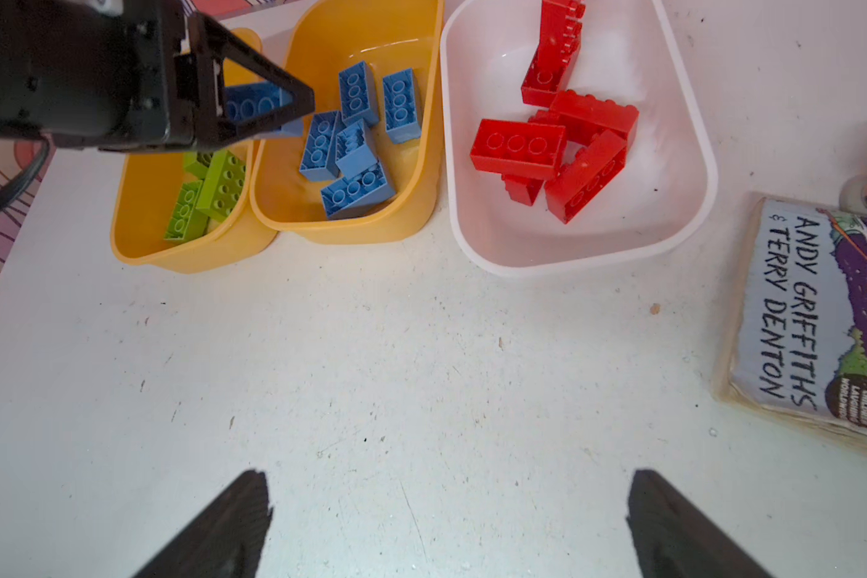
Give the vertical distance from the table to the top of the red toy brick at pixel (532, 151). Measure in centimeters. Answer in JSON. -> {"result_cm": 6}
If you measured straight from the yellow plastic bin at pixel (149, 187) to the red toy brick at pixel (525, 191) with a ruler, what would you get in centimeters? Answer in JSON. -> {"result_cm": 40}
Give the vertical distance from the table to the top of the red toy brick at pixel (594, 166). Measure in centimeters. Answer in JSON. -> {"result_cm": 4}
